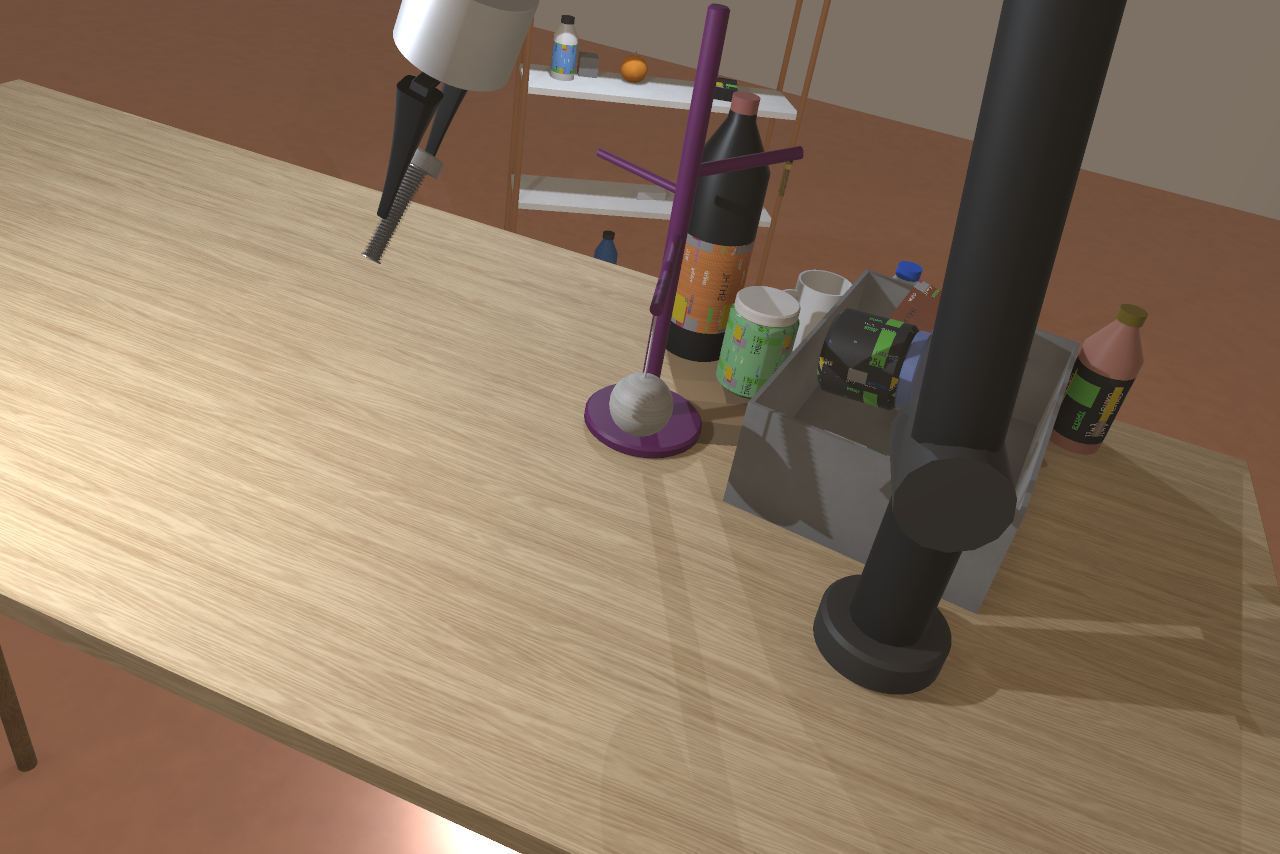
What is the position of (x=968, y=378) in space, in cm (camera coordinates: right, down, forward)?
(22.2, -3.3, 66.9)

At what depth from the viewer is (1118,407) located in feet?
3.725

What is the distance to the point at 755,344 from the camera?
110.8 cm

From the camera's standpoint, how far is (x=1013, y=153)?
58.6cm

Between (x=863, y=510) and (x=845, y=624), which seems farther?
(x=863, y=510)

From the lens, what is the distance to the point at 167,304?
113.4cm

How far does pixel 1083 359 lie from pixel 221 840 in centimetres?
142.5

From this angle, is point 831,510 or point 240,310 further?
point 240,310

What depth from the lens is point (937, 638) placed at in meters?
0.828

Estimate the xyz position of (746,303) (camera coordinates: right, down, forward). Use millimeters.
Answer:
(119, -138, 1106)

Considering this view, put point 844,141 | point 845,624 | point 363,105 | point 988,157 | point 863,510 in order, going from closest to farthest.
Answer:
point 988,157
point 845,624
point 863,510
point 363,105
point 844,141

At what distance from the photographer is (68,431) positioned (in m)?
0.930

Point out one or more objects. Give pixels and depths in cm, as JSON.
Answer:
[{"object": "bolt", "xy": [403, 197], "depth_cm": 70.6}, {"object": "bottle", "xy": [719, 237], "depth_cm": 111.4}]

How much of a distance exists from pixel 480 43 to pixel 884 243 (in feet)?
11.575

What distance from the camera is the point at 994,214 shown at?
0.609m

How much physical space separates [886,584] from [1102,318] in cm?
327.4

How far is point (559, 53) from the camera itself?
2213 millimetres

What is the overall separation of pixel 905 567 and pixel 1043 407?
51.6 centimetres
